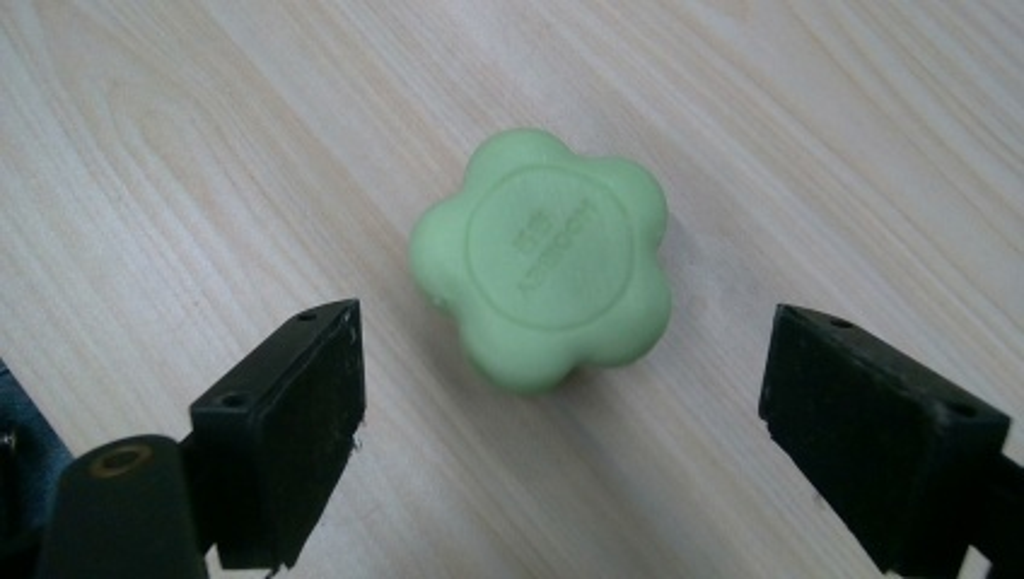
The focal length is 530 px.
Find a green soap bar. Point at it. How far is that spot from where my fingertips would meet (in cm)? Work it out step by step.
Where the fingertips would meet: at (552, 319), depth ≈ 11.2 cm
Green soap bar: at (534, 247), depth ≈ 12.1 cm
Forward = object depth − fingertip depth = 12.1 − 11.2 = 0.9 cm
Right of the fingertips ≈ -0.3 cm
Down from the fingertips ≈ -1.6 cm
Total distance = √(forward² + right² + down²) = √(0.9² + (-0.3)² + (-1.6)²) = 1.9 cm
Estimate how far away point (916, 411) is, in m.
0.063
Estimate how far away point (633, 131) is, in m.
0.164
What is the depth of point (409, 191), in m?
0.158
